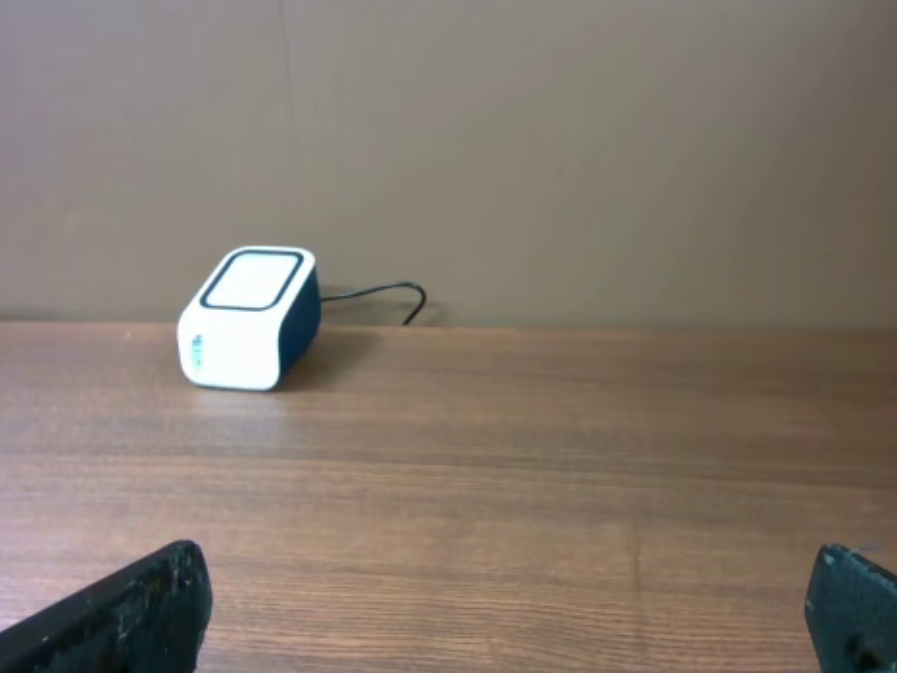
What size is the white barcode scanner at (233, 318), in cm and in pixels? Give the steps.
Physical span: about 11.3 cm
Endpoints: (181, 318), (319, 318)
Span in pixels = 319 - 181 = 138 px
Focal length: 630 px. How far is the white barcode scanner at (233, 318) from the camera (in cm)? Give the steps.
Distance from the camera = focal length * physical span / span in pixels = 630 * 11.3 / 138 = 51.6 cm
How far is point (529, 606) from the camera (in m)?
0.319
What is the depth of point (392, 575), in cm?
33.6
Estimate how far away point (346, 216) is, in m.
0.609
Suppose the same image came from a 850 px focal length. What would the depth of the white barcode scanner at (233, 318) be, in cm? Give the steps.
Distance from the camera = focal length * physical span / span in pixels = 850 * 11.3 / 138 = 69.6 cm
